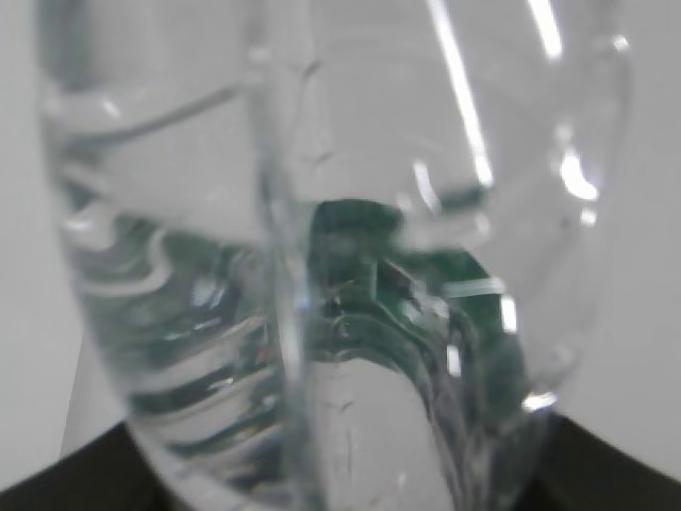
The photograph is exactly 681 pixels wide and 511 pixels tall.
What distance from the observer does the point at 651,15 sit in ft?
1.101

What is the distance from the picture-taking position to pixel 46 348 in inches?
17.38

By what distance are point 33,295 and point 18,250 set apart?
0.131 ft

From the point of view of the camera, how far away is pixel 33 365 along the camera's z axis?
1.387 ft

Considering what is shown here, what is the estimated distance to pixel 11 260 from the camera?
15.86 inches

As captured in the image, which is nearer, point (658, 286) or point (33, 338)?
point (658, 286)

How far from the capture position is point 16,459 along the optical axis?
39.2 cm

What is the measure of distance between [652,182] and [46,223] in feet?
1.524

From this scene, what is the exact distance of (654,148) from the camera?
325 millimetres

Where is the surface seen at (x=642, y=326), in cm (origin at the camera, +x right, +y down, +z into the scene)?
(18.1, 5.5, 31.9)

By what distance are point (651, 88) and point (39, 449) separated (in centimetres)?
51.8

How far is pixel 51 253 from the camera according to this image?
1.497 feet

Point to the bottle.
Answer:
[319, 265]

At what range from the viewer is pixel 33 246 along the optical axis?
0.432 metres

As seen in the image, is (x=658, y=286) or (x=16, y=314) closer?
(x=658, y=286)

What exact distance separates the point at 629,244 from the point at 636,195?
0.031m

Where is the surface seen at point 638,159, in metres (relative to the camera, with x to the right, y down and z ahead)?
(0.184, -0.048, 0.327)
